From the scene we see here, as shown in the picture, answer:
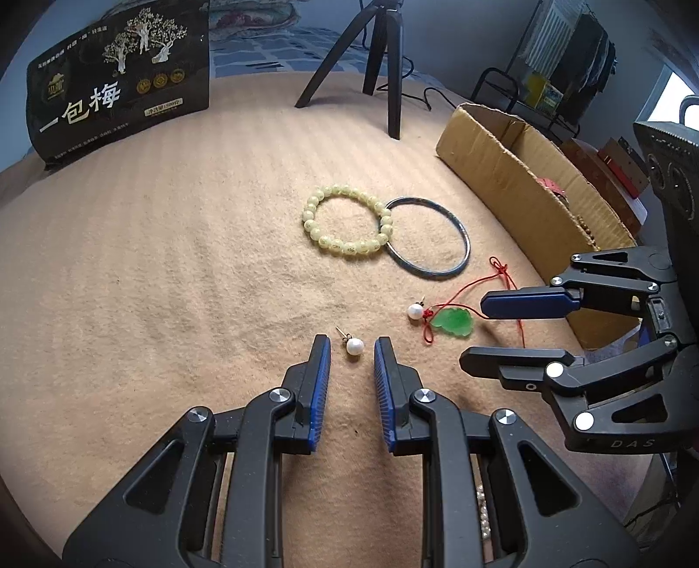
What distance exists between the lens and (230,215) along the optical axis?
0.159m

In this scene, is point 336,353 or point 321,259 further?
point 321,259

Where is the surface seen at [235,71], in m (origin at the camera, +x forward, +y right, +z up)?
(0.353, -0.210, 0.374)

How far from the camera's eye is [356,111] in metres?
0.287

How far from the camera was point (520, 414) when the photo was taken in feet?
0.410

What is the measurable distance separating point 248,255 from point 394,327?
0.091 m

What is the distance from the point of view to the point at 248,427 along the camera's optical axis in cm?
6.2

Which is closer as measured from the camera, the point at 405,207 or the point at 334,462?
the point at 334,462

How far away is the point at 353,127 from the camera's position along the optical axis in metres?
0.257

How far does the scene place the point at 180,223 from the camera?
14.8 centimetres

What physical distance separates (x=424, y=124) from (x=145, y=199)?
1.072 feet

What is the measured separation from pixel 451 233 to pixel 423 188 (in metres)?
0.052

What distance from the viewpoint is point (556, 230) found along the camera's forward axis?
160mm

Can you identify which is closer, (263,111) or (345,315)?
(345,315)

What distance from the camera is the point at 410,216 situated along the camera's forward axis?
192 millimetres

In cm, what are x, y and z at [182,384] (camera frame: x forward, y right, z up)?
(10.1, -7.9, -5.1)

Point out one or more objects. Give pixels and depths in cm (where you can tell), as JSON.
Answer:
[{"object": "pale beaded bracelet", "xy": [347, 220]}, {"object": "black printed bag", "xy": [117, 78]}, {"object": "tan blanket", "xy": [174, 261], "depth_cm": 13.3}, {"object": "dark bangle", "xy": [430, 238]}]

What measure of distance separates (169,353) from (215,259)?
5.9 centimetres
